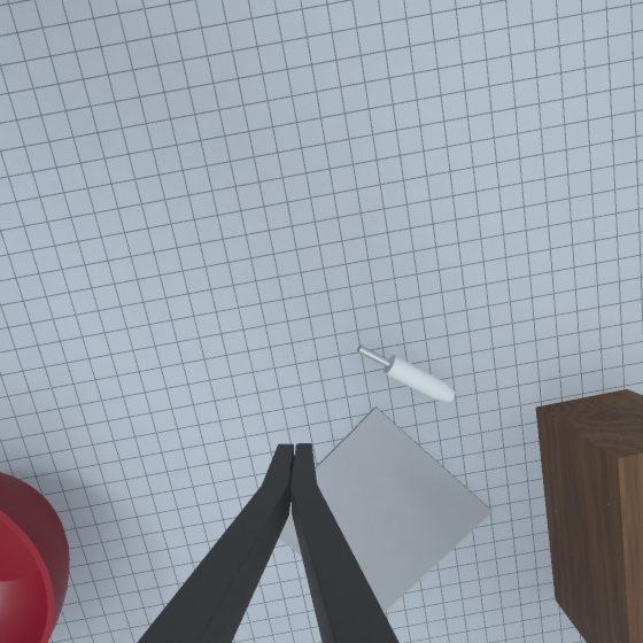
1. Let me know the depth of the block at <596, 511>. Report lengths in centimeters.
15.3
2. In the actual world, the plug at <411, 376> is how far from the point at <412, 262>, in centimeters?
5.6
3. Estimate depth: the tile at <392, 505>. Report lengths in centimeters.
18.8
4. Measure how far the block at <596, 511> and the tile at <392, 505> are from each other. Report lengths in centimeters.
9.3
